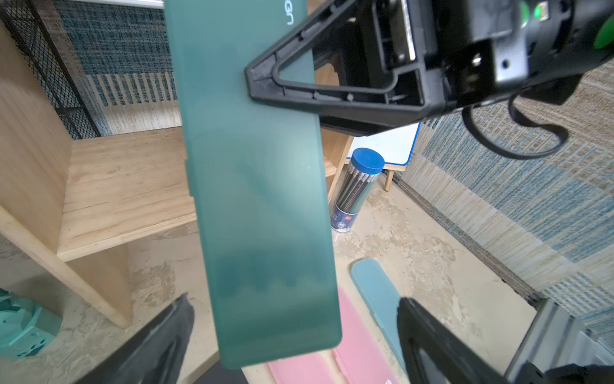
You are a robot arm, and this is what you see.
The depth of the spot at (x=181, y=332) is 3.3 inches.
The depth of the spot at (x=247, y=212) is 4.4 inches.
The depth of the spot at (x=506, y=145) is 20.6 inches.
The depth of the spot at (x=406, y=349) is 3.4 inches.
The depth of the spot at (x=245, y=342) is 4.5 inches.
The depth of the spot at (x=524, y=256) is 21.9 inches.
